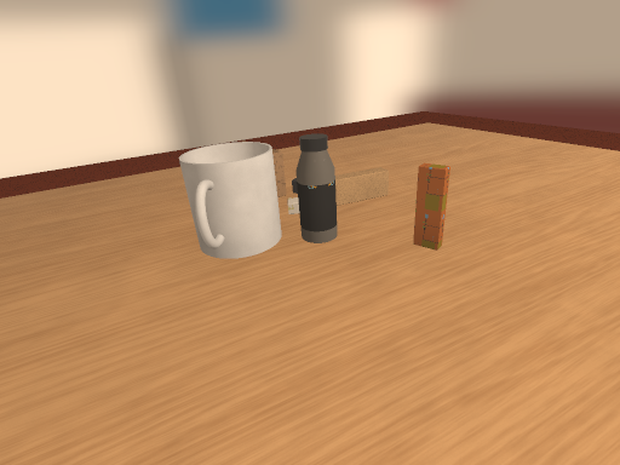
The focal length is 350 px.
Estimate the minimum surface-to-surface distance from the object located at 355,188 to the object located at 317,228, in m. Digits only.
0.071
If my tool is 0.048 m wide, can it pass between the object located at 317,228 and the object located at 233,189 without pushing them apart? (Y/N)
N
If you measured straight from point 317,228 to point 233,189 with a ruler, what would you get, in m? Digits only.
0.104
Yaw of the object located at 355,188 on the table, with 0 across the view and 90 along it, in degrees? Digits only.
21
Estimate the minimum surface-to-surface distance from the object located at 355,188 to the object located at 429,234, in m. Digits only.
0.139
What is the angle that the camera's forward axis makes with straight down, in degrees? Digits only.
64
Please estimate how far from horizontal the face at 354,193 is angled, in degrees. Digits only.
90
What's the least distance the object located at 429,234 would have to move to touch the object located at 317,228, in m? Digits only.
0.088
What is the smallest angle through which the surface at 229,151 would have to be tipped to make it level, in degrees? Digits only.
90
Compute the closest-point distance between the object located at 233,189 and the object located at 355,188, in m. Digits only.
0.099
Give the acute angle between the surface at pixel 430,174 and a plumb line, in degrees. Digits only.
1
